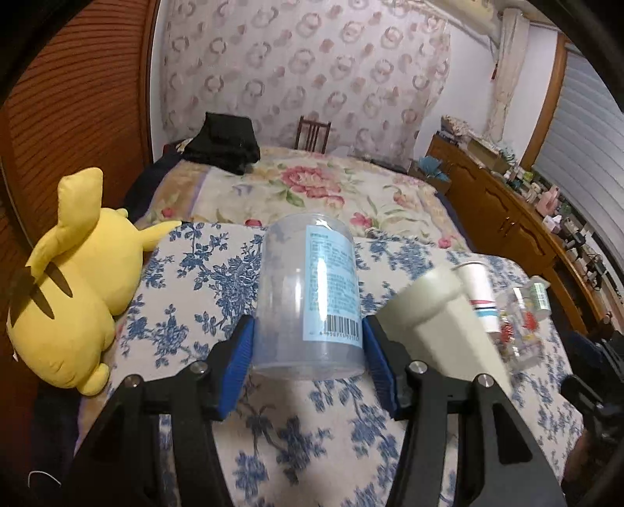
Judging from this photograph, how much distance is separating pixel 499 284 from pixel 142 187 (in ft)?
3.253

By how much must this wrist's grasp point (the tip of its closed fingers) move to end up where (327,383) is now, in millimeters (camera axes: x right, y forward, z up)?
(14, 45, -66)

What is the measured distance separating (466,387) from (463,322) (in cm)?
9.6

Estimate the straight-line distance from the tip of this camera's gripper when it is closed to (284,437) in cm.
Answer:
9.7

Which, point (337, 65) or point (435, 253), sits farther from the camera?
point (337, 65)

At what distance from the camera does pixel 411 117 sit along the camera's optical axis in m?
1.626

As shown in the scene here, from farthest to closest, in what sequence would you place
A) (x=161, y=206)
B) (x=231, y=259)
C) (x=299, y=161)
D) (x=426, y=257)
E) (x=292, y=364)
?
(x=299, y=161), (x=161, y=206), (x=426, y=257), (x=231, y=259), (x=292, y=364)

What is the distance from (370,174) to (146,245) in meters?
1.097

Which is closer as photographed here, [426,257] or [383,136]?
[426,257]

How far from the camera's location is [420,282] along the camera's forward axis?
0.523 feet

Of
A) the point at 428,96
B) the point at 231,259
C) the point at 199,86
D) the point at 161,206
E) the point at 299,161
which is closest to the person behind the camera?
the point at 231,259

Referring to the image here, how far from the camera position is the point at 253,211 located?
75.9cm

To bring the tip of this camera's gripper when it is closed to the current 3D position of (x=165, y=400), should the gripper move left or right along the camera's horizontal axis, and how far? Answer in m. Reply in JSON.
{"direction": "left", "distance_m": 0.049}

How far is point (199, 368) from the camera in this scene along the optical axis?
2.90 inches

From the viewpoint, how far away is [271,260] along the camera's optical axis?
0.126 meters

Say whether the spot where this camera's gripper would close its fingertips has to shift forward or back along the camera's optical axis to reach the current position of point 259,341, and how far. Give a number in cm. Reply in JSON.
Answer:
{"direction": "back", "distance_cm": 2.6}

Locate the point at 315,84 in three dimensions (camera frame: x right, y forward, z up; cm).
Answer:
(3.9, 145.0, 131.6)

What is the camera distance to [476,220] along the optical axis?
4.503 ft

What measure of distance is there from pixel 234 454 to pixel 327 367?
11.1 centimetres

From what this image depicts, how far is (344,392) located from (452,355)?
9.0 centimetres

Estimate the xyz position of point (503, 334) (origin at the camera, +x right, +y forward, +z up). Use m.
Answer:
(0.250, 0.223, -0.097)

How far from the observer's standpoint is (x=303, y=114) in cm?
162.6

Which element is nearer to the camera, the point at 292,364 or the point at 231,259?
the point at 292,364

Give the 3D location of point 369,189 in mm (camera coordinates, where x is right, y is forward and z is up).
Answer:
(275, 1053, 321)

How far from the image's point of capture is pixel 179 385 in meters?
0.063

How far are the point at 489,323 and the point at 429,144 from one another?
87.77 inches

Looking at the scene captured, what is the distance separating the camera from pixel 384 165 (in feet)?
6.040
